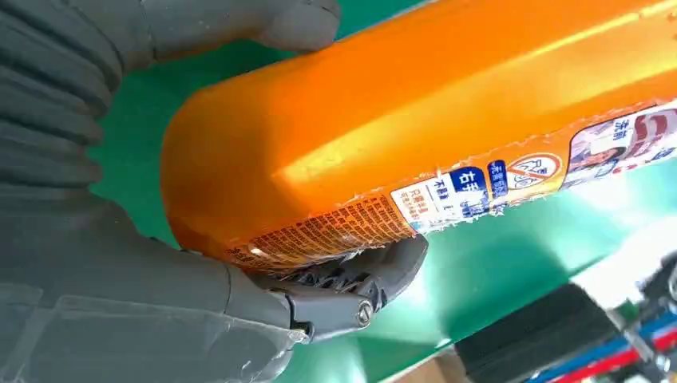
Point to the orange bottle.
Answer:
(415, 136)

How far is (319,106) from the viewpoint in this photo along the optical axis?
10.3 cm
